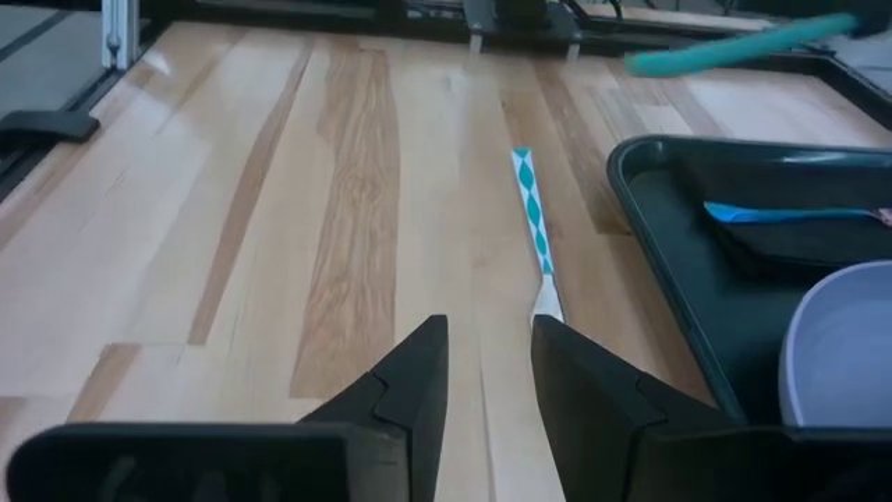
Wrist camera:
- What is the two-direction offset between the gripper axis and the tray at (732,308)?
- Right 15.4 cm and down 6.6 cm.
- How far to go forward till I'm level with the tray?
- Roughly 13.8 cm.
